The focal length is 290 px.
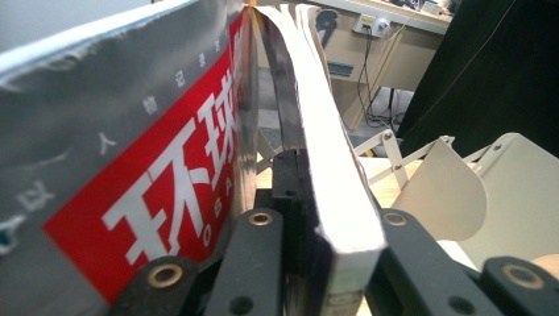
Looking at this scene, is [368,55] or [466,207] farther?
[368,55]

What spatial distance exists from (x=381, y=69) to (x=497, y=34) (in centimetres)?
54.7

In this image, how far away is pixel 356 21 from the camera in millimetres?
1438

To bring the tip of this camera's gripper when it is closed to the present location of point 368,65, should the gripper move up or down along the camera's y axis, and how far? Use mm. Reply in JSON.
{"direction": "up", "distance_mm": 537}

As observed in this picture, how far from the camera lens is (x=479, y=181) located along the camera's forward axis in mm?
274

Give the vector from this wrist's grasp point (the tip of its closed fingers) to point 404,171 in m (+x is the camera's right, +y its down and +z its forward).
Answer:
(0.143, 0.009, 0.238)

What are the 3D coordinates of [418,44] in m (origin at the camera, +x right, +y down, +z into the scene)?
(0.773, -0.638, 1.587)

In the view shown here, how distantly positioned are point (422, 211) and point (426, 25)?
153.5cm

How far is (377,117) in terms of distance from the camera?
212.1 cm

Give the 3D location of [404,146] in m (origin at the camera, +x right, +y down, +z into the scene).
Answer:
(0.697, -0.064, 1.603)

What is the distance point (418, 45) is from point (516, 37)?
439 millimetres

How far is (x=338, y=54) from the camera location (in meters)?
1.55

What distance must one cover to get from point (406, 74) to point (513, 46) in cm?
51.6

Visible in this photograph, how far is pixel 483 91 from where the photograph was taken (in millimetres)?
1415

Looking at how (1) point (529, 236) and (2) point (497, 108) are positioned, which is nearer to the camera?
(1) point (529, 236)

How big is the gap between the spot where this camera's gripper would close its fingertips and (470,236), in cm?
25.9

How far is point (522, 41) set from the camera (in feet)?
4.19

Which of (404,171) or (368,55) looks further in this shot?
(368,55)

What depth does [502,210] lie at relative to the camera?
0.35 meters

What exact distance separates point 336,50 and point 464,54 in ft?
1.97

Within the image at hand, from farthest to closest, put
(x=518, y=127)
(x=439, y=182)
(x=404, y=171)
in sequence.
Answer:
(x=518, y=127), (x=404, y=171), (x=439, y=182)

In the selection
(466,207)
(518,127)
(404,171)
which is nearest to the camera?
(466,207)

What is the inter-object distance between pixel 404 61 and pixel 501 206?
1.49m

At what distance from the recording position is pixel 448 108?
4.798ft

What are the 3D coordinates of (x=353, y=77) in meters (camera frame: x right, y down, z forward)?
(0.430, -0.472, 1.660)

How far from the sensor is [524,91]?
134.8cm
